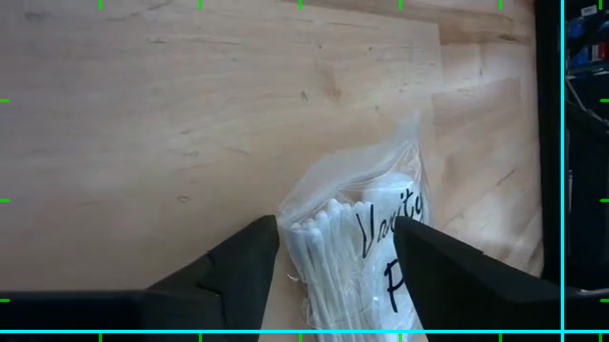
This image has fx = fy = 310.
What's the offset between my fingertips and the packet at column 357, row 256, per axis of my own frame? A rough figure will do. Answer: right by 10 mm, down by 19 mm and forward by 10 mm
